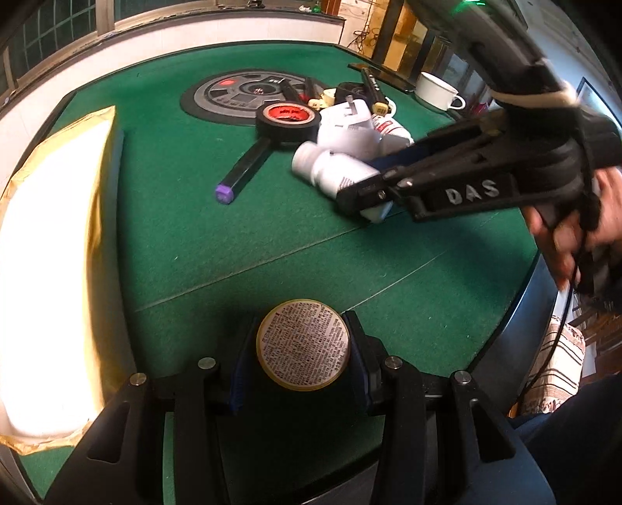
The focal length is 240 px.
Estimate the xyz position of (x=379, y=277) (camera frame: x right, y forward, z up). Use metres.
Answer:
(0.058, 0.169, -0.016)

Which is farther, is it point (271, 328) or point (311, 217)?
point (311, 217)

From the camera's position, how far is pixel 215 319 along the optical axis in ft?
0.447

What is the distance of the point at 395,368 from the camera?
0.237 ft

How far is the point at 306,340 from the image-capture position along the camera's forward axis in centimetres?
9.9

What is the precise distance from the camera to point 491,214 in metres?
0.242

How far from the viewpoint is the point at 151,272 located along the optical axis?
14.2 cm

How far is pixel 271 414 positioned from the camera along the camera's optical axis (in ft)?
0.371

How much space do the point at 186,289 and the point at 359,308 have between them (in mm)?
115

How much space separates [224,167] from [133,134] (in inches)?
6.07

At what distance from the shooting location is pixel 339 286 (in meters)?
0.160

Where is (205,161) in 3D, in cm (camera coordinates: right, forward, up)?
(-9.0, 20.1, 8.9)

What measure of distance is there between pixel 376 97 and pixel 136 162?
0.250 metres

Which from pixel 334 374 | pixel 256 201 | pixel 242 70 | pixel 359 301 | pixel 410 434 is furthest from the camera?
pixel 242 70

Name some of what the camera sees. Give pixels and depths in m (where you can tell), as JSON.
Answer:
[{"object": "yellow-taped box", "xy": [51, 253]}, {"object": "mug", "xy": [437, 91], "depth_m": 0.323}, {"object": "small yellow tin", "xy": [303, 344], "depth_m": 0.098}]

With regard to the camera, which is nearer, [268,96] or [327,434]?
[327,434]

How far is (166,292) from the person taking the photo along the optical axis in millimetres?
138

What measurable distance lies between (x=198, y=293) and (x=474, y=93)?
4.240 metres
